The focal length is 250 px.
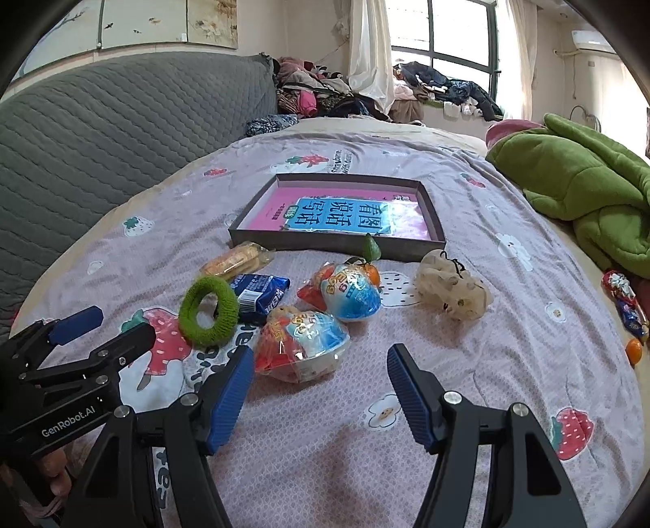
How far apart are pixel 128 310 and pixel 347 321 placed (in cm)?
26.8

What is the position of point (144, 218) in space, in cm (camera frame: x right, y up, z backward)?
(-39.2, 14.6, -43.4)

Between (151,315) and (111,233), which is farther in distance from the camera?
(111,233)

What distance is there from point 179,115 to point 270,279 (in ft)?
3.169

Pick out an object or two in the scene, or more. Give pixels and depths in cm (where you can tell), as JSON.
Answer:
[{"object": "wrapped biscuit", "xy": [236, 260], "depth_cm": 29.3}, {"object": "beige scrunchie", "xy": [453, 291], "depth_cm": 20.6}, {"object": "candy wrapper", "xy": [624, 303]}, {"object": "blue snack packet", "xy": [260, 295], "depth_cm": 24.5}, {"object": "small orange", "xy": [634, 349]}, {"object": "pink strawberry-print sheet", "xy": [508, 345], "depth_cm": 19.7}]

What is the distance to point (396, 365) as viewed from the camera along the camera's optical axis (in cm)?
10.4

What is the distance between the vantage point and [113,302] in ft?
0.849

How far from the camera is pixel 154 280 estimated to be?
0.296 meters

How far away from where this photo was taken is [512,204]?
1.463ft

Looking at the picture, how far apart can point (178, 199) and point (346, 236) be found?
0.439 meters

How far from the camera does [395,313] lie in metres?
0.242

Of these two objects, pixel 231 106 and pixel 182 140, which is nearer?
pixel 182 140

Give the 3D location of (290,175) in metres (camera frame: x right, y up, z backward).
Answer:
(-0.069, 0.230, -0.488)

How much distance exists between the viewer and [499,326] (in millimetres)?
220

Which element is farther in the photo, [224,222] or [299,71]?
[299,71]

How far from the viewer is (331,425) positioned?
0.161 metres

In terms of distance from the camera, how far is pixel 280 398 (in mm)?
176

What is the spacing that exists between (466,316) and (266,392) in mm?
190
